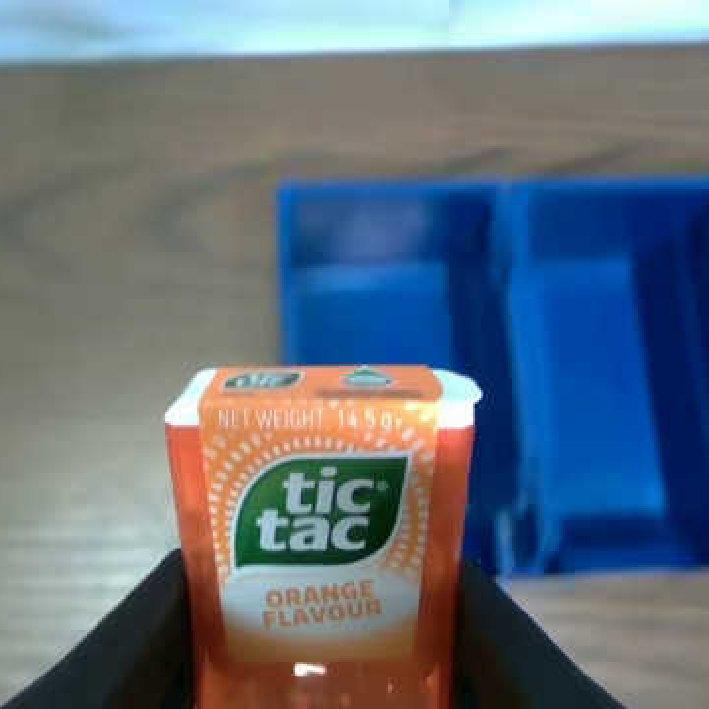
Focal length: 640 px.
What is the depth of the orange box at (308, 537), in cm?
7.3
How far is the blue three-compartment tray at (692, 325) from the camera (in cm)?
28.4
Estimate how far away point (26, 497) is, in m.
0.315
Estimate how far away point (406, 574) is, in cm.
7.2
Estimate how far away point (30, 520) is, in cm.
31.3
